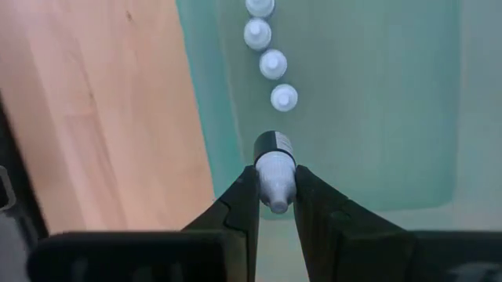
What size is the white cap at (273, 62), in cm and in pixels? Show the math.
Physical size ≈ 1.8 cm
Edges: (273, 49), (273, 79)
Size in pixels = 79 - 49 = 30 px
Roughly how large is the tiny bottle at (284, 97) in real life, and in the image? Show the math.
Physical size ≈ 1.7 cm
Edges: (271, 97), (296, 97)
Size in pixels = 296 - 271 = 25 px
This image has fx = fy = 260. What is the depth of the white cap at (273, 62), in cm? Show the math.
Depth = focal length · physical size / size in pixels = 260 · 1.8 / 30 = 15.6 cm
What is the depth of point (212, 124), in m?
0.212
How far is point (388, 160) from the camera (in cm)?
20.2
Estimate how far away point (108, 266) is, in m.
0.036
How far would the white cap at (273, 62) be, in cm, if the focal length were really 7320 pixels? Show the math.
Depth = focal length · physical size / size in pixels = 7320 · 1.8 / 30 = 439.2 cm
